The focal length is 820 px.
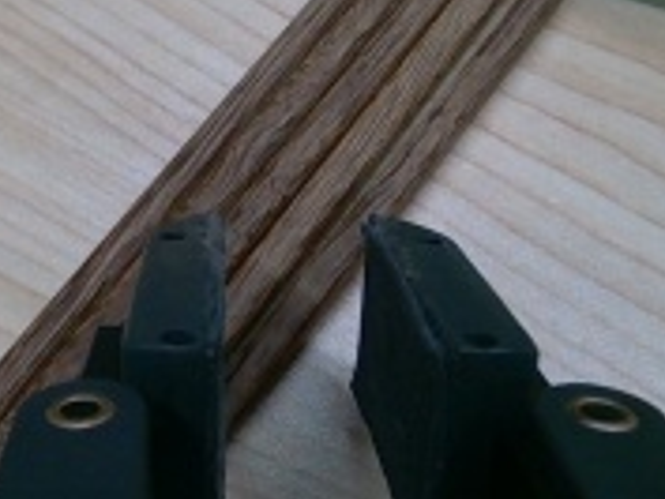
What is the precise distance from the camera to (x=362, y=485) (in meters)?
0.109

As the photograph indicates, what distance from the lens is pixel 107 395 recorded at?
0.070 metres

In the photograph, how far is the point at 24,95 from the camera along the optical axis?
142 millimetres

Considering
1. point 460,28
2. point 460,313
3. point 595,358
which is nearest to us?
point 460,313

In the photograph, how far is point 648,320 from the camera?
4.90 inches

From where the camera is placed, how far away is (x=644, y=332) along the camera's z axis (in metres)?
0.123

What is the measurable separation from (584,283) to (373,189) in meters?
0.034

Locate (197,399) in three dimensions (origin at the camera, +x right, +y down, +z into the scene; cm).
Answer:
(-1.2, 1.4, 7.2)

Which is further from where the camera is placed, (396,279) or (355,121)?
(355,121)

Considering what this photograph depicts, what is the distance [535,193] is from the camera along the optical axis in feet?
0.444

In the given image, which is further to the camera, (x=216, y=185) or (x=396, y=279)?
(x=216, y=185)

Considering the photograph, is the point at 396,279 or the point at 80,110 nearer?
the point at 396,279

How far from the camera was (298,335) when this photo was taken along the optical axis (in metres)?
0.119

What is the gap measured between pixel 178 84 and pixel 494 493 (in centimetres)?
9.6

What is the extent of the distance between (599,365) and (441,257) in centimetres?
4.4

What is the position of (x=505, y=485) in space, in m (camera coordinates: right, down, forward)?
(0.015, 0.021, 0.074)

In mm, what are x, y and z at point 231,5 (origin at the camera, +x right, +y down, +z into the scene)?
(-20, -47, 155)

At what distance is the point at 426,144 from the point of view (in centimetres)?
13.6

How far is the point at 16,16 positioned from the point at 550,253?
0.107 m

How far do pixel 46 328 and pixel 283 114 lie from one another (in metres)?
0.052

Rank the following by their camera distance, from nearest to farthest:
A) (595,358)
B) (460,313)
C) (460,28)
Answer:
1. (460,313)
2. (595,358)
3. (460,28)

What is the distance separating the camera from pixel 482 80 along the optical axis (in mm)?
144
